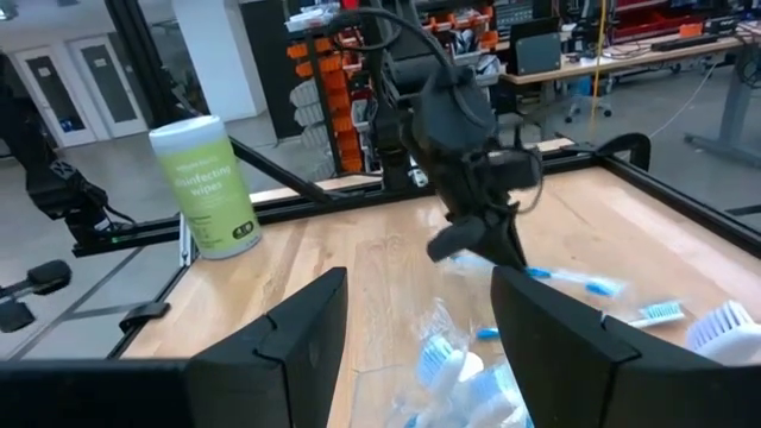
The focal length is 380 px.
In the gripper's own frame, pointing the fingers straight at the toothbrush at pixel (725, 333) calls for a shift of 111 mm to the right and 30 mm down.
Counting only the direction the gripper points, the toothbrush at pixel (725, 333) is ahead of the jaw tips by 15 mm.
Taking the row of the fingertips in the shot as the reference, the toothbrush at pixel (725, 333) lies below it.
